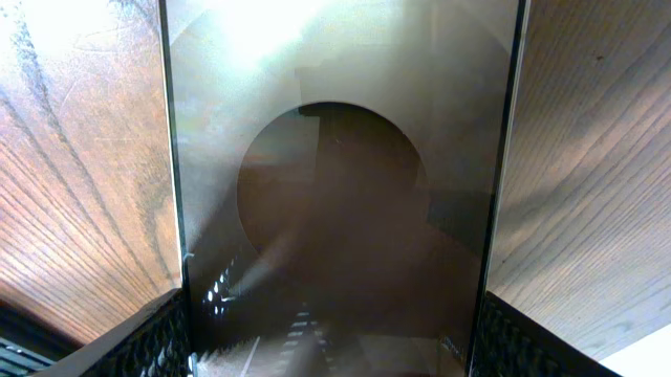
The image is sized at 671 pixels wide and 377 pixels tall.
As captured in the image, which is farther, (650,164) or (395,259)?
(650,164)

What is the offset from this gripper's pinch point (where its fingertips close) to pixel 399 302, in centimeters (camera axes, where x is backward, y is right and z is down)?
(-0.1, 1.8, -0.2)

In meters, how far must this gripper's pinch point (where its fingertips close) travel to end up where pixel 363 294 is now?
0.009

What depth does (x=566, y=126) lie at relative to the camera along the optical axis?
7.02 inches

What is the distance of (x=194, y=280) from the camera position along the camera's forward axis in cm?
9.6

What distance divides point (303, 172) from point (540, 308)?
1.344 feet

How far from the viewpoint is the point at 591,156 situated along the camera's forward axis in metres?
0.20

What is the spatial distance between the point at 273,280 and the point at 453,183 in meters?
0.06

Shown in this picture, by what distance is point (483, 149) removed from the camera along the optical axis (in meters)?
0.08

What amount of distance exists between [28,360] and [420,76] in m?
0.40

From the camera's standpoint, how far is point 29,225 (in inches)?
7.72

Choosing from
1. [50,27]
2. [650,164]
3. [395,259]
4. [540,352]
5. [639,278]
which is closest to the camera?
[540,352]

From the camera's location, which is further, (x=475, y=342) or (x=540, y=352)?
(x=475, y=342)

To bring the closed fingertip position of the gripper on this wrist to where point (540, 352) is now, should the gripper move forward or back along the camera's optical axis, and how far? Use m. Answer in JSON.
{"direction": "back", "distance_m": 0.027}

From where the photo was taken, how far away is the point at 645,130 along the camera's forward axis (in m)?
0.19

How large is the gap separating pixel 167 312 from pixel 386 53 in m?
0.08

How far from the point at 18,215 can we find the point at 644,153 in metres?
0.36

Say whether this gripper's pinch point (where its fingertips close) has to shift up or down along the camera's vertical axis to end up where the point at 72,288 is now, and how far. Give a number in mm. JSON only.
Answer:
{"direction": "down", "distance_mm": 40}

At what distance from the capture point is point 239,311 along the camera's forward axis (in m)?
0.10

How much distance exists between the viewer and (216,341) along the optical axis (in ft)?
0.33

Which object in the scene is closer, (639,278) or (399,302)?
(399,302)

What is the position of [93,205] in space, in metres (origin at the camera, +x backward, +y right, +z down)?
(-0.189, -0.137, 0.009)

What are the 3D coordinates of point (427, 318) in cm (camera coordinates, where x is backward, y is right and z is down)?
(-9.6, 2.5, 3.7)

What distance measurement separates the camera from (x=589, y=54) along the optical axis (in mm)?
148

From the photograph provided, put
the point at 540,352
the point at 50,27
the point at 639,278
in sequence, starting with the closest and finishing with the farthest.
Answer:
the point at 540,352, the point at 50,27, the point at 639,278

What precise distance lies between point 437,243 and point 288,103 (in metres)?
0.05

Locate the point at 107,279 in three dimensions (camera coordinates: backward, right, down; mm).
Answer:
(-246, -169, 66)
